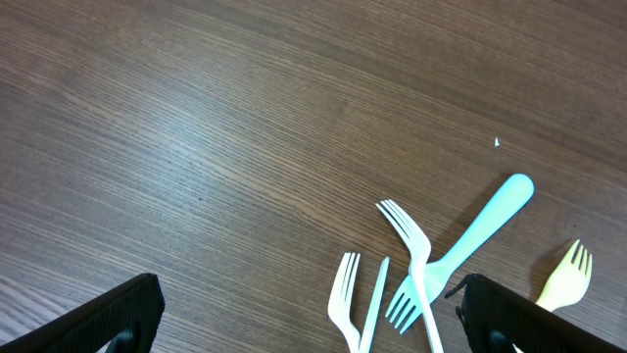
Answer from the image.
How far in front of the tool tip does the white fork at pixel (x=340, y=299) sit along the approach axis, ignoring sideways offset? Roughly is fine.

0.09 m or so.

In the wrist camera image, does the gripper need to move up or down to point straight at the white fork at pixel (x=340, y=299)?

Nudge it down.

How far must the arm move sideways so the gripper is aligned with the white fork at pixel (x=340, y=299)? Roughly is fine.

About 0.02 m to the right, I think.

